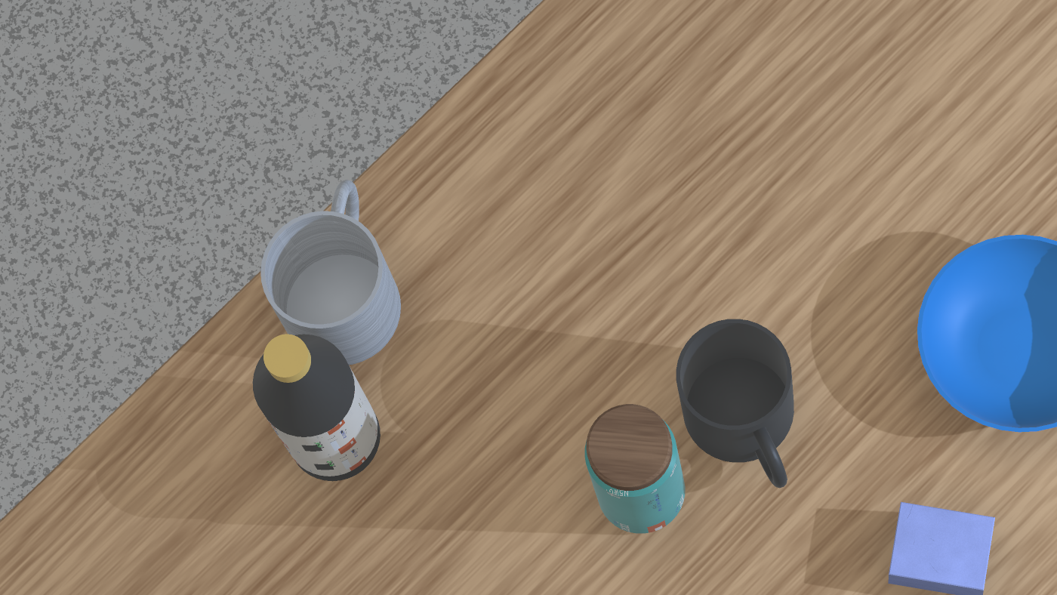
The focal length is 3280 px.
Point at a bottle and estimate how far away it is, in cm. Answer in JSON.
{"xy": [316, 406], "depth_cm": 221.6}
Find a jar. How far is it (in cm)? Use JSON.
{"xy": [635, 468], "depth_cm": 220.8}
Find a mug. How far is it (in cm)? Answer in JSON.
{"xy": [738, 393], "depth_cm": 235.4}
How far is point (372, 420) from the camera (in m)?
2.337
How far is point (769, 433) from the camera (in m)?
2.294
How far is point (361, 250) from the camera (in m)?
2.392
